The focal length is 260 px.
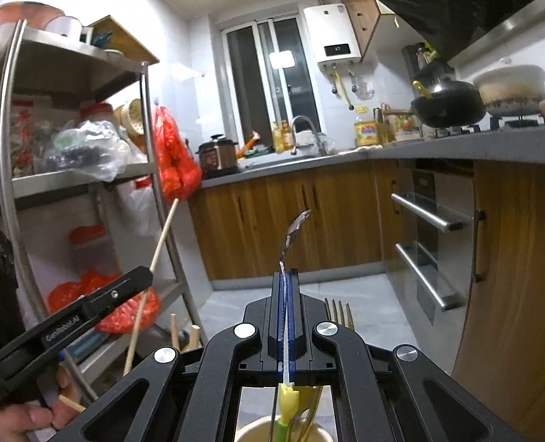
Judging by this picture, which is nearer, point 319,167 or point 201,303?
point 319,167

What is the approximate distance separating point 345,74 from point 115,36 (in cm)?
171.4

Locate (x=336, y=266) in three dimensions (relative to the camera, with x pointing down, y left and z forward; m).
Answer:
(0.292, -0.404, 1.589)

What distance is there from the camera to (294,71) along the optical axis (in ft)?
6.479

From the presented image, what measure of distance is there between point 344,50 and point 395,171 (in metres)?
1.260

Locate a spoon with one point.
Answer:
(295, 228)

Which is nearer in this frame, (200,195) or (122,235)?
(122,235)

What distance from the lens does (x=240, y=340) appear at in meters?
0.078

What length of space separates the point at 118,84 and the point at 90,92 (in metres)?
0.131

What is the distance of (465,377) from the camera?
0.403 metres

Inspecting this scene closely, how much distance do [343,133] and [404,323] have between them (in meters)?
1.460

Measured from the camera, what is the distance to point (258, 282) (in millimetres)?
1718

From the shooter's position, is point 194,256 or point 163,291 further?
point 194,256

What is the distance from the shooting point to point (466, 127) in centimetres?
78.2

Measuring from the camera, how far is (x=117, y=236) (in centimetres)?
99.9

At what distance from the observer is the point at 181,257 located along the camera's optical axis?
4.928 ft

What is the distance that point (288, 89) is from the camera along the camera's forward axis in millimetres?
2023

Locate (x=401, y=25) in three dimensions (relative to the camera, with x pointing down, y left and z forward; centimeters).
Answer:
(-107.3, -68.8, 96.0)
